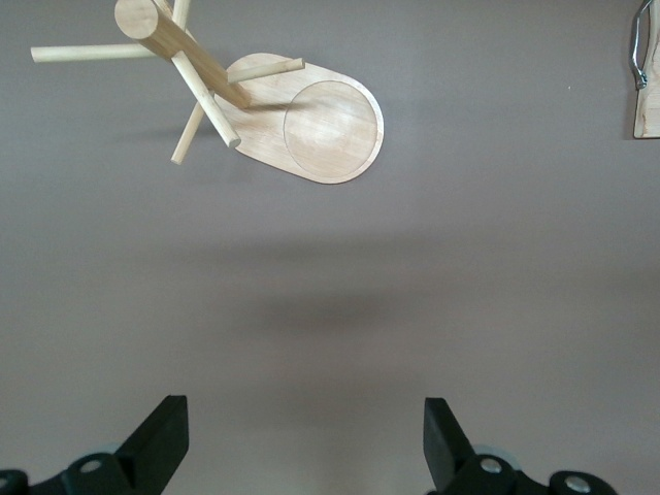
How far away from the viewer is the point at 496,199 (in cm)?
53.6

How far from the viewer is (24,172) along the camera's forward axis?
1.696ft

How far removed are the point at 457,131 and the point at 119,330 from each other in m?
0.539

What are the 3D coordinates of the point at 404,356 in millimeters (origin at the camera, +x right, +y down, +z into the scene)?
(104, 152, 582)

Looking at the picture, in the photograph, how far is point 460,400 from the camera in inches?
23.55

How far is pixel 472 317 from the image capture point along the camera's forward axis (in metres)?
0.571

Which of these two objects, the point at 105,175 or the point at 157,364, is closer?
the point at 105,175

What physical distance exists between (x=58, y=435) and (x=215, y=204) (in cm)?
43.2

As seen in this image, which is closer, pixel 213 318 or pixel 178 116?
pixel 178 116

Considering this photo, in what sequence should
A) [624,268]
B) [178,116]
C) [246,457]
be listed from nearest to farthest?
[178,116]
[624,268]
[246,457]

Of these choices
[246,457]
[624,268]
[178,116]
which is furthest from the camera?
[246,457]

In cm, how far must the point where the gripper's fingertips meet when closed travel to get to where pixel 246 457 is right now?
53.0

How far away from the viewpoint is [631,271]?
22.08 inches

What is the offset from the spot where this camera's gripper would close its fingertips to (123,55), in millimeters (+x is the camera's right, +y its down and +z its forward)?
(-123, -188, 88)

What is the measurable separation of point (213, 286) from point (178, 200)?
0.125 meters

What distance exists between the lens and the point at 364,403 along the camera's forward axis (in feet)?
1.957

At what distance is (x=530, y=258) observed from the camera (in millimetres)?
554

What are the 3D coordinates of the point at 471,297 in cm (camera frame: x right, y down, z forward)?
(19.6, 6.5, 56.5)

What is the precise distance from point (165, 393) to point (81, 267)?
8.48 inches

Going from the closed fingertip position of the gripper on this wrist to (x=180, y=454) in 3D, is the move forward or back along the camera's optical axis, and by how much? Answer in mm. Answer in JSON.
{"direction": "back", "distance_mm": 22}

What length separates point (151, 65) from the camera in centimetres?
49.3

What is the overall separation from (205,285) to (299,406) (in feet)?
0.749

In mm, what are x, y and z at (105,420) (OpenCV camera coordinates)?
(-341, 253, 594)

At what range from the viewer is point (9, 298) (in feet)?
1.809

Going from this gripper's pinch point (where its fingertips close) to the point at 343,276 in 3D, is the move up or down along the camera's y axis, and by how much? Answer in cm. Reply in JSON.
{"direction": "up", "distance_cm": 2.8}

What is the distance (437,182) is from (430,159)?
1.24 inches

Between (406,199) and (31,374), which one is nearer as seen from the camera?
(406,199)
